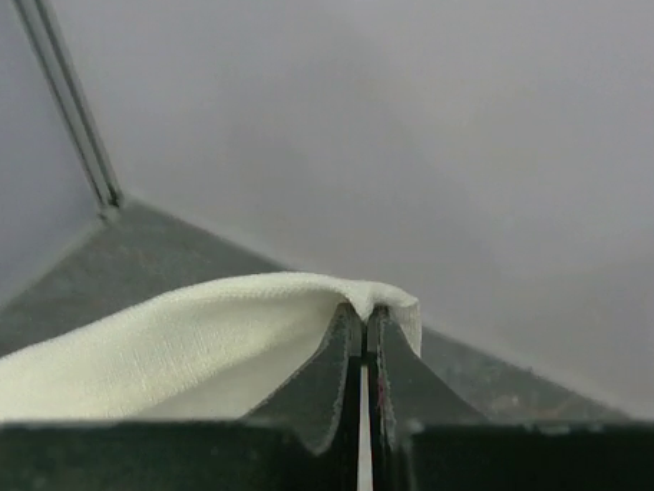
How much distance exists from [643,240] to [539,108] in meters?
0.152

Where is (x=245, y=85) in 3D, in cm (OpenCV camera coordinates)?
(-8.6, -17.2, 61.2)

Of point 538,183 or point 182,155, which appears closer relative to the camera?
point 538,183

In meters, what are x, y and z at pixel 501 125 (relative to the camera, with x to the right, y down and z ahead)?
(0.152, -0.105, 0.478)

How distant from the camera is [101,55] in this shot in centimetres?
70.9

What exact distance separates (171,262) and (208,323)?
2.105 ft

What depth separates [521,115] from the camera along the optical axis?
462mm

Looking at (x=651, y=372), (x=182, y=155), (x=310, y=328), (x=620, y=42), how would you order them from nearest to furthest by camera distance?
(x=310, y=328)
(x=620, y=42)
(x=651, y=372)
(x=182, y=155)

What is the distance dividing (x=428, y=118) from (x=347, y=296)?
400 mm

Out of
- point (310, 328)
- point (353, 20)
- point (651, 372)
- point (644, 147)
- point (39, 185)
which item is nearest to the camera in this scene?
point (310, 328)

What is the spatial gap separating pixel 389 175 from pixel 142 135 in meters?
0.372

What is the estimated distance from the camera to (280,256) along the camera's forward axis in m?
0.773

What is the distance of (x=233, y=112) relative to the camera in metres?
0.650

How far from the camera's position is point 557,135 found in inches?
17.92

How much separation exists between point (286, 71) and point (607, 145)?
1.030ft

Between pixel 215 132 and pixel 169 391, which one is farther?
pixel 215 132

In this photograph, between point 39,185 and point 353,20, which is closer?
point 353,20

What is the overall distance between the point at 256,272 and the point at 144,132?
0.237 m

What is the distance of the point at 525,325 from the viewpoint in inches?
24.30

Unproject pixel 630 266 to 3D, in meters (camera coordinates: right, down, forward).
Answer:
(0.281, 0.019, 0.496)

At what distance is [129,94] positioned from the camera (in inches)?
28.72

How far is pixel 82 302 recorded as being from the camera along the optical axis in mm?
739

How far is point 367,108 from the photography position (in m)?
0.544
